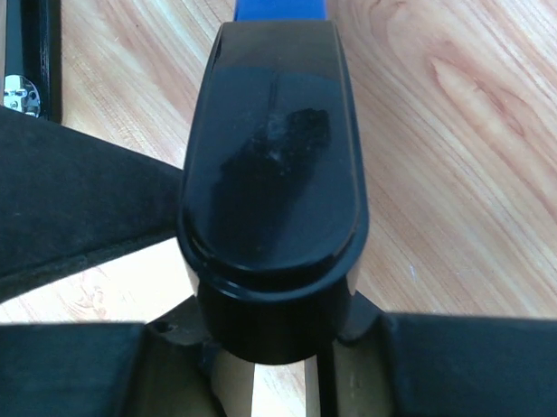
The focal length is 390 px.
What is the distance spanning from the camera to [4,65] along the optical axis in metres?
0.172

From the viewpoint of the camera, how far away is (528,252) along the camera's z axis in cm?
15.6

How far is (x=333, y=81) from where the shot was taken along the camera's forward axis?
0.067m

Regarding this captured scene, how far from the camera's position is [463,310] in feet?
0.531

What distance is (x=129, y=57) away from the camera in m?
0.184

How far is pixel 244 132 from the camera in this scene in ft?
0.200

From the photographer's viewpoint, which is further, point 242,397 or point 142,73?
point 142,73

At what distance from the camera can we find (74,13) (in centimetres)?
18.8

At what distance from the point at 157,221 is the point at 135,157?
0.059 feet

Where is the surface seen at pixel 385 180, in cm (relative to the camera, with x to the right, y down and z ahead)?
(4.6, -1.2, 16.5)

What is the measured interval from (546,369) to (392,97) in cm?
14.7

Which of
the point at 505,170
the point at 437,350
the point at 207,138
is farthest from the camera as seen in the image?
the point at 505,170

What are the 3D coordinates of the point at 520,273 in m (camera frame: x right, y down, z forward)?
(0.099, 0.026, 0.157)

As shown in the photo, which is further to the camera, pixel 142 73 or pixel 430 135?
pixel 142 73

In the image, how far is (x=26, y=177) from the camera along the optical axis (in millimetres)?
69

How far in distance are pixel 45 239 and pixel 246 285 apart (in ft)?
0.120

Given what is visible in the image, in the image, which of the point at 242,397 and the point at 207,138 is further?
the point at 242,397

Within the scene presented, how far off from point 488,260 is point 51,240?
157mm

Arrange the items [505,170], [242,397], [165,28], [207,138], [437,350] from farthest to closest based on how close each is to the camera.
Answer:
[165,28] → [505,170] → [242,397] → [207,138] → [437,350]

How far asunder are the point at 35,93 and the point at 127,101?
0.044m

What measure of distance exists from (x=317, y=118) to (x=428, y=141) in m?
0.115

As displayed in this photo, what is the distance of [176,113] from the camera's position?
0.594 feet

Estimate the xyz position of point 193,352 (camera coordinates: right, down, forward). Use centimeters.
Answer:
(-0.9, 1.6, 4.3)
